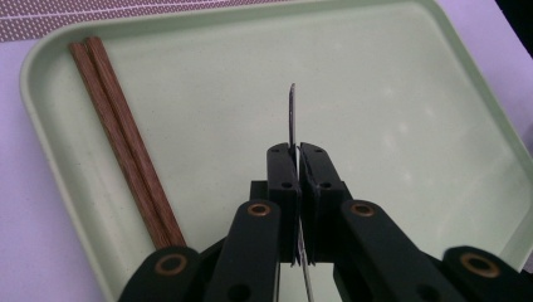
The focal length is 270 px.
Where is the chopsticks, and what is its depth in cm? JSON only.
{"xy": [122, 141], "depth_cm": 13.0}
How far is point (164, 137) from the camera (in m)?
0.144
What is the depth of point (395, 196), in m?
0.203
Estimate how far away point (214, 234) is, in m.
0.141
